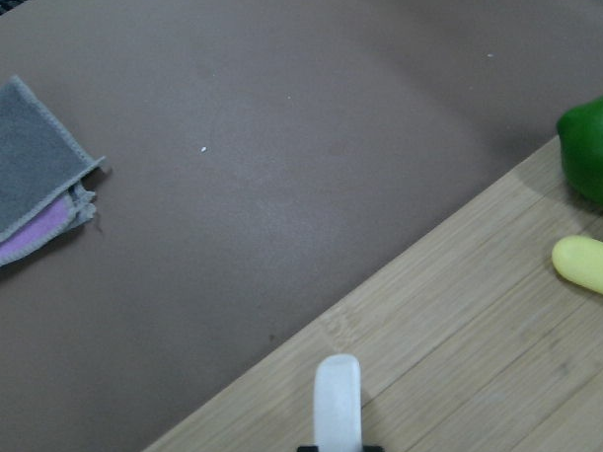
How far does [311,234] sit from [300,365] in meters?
0.072

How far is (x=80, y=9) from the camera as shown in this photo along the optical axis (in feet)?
1.162

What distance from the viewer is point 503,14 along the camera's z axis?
29.0cm

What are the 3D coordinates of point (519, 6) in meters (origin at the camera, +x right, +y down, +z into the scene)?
(0.139, -0.141, 0.291)

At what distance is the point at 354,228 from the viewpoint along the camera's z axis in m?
0.241

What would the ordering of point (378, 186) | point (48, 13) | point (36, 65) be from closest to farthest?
point (378, 186) < point (36, 65) < point (48, 13)

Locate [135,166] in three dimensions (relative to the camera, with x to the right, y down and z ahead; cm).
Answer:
(-10.2, -3.7, 28.0)

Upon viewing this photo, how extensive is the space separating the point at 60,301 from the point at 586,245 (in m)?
0.260

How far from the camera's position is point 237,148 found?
0.275m

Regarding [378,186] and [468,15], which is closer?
[378,186]

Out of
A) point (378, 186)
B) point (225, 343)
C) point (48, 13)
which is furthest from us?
point (48, 13)

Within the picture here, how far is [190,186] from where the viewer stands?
26.8 cm

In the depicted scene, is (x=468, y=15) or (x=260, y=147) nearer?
(x=260, y=147)

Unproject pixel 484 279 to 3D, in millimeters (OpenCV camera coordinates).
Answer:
(81, 24, 203)

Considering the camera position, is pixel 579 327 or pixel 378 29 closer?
pixel 579 327

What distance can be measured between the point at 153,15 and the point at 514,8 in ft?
0.825

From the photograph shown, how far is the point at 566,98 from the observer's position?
256mm

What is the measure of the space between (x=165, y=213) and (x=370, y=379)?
14.7 centimetres

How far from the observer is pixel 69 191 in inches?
10.64

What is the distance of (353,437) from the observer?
149mm

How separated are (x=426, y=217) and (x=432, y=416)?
99mm

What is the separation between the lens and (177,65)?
31.2cm

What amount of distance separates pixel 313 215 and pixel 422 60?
0.407 ft
